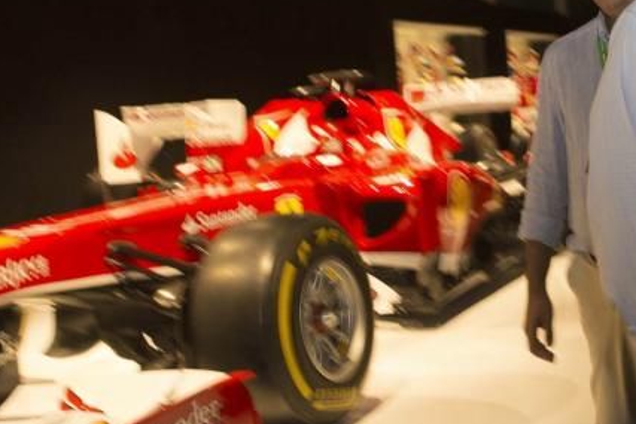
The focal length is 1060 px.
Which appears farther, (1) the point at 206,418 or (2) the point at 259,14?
(2) the point at 259,14

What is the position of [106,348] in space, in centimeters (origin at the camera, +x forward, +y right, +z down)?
(330, -62, 41)

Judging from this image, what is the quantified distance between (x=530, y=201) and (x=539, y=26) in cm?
1673

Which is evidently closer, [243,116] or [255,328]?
[255,328]

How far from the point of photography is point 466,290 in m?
4.52

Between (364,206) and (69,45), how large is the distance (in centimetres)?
426

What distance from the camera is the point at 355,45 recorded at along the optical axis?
12374 millimetres

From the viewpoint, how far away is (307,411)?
288cm

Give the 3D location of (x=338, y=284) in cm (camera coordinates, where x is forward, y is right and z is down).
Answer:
(318, 7, 22)

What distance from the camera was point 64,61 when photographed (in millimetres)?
8077

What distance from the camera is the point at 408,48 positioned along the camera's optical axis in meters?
13.6

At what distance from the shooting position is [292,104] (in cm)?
485

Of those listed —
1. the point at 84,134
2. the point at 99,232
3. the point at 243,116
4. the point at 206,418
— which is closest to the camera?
the point at 206,418

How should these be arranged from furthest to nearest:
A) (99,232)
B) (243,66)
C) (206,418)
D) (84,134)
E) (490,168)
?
(243,66) > (84,134) > (490,168) > (99,232) > (206,418)

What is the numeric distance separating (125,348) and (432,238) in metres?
1.39

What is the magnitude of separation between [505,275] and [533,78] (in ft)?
17.5

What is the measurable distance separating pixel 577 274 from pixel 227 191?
144cm

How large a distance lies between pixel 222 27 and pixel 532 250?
772cm

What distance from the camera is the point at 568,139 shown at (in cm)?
266

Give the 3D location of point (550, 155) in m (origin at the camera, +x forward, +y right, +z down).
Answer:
(2.75, 0.61, -0.15)

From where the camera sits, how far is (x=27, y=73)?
25.4ft

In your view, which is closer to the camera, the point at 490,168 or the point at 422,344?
the point at 422,344

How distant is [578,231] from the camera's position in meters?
2.69
